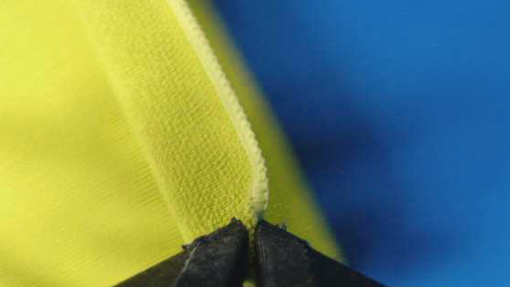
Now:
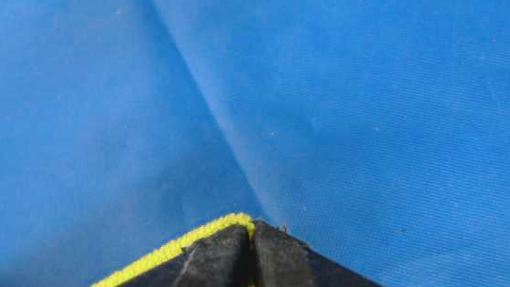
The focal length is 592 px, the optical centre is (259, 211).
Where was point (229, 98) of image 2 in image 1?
out of view
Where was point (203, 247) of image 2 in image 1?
on the gripper
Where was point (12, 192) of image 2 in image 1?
out of view
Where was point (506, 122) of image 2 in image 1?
out of view
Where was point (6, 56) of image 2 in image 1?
out of view
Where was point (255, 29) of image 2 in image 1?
out of view
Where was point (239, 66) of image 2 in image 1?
out of view
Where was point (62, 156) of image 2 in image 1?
out of view
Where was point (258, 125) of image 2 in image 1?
out of view
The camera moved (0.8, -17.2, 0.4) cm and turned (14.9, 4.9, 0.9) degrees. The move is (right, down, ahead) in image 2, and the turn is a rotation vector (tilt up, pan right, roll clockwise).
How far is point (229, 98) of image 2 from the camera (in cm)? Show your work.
In image 1: out of view, so can't triangulate
Estimated depth: about 28.9 cm
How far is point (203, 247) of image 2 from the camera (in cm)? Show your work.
In image 1: it moves with the camera, so can't triangulate
Estimated depth: about 12.9 cm
